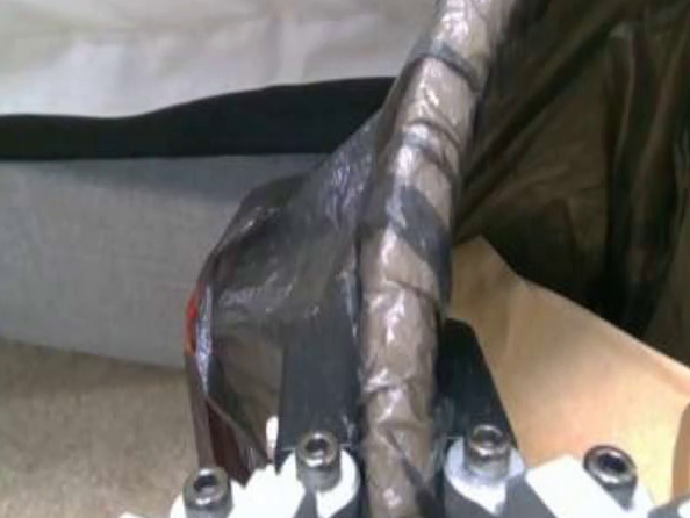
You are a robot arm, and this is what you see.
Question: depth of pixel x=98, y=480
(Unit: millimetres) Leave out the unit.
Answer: 418

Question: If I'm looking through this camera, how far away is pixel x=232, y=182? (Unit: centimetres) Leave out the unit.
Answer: 31.4

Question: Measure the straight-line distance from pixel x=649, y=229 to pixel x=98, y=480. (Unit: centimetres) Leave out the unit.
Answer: 38.7

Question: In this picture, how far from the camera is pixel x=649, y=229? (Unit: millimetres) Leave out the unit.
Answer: 244

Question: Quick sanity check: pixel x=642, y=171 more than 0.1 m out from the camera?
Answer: yep

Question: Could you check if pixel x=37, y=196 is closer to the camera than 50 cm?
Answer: yep

